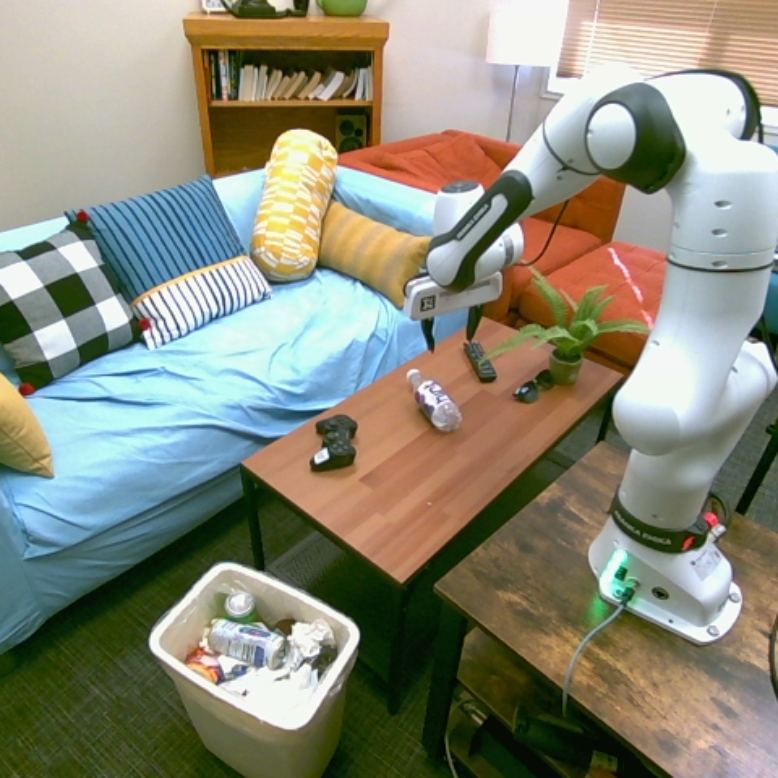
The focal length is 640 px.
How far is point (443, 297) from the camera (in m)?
1.223
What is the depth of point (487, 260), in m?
1.038
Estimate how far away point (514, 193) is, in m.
0.885
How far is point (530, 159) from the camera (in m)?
0.872
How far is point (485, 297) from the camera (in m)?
1.262
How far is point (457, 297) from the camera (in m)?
1.236
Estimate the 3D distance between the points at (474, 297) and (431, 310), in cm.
9.0
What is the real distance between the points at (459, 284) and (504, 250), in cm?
9.9
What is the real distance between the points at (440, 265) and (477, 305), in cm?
27.0
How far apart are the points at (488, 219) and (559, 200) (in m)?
0.101
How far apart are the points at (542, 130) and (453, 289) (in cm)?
28.0
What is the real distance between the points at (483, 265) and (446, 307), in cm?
21.1
